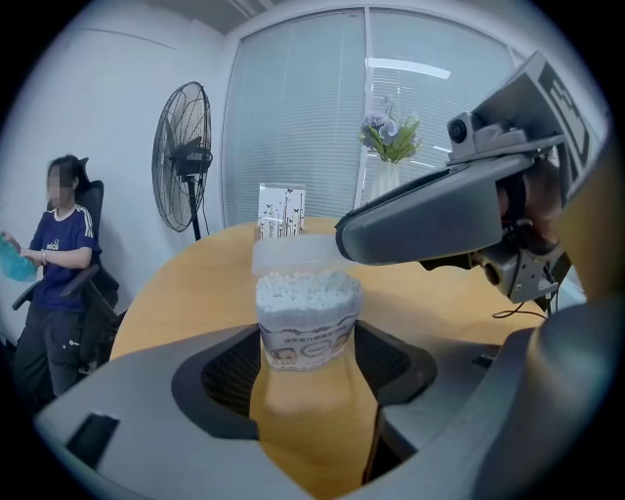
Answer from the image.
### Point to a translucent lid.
(292, 257)

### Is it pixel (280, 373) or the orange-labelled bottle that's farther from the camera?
I don't see an orange-labelled bottle.

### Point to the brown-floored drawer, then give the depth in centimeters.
I can't find the brown-floored drawer in this picture.

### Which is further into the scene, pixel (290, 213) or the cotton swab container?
Pixel (290, 213).

